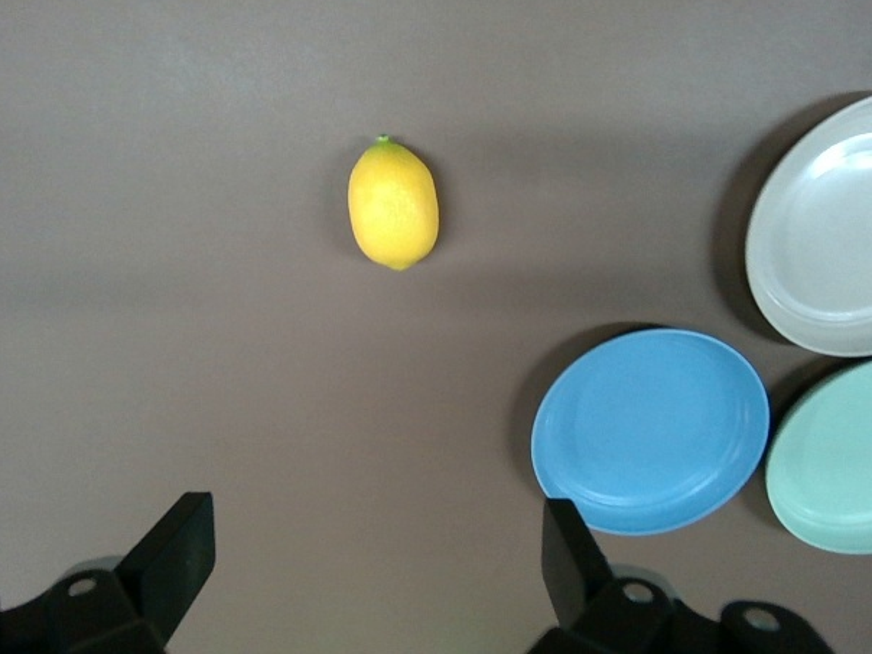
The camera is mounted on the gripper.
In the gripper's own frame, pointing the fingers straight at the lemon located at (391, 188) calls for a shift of 0.5 centimetres to the left and 12.6 centimetres up.
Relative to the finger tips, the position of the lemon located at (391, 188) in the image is higher.
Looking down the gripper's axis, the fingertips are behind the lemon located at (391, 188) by 21.6 centimetres.
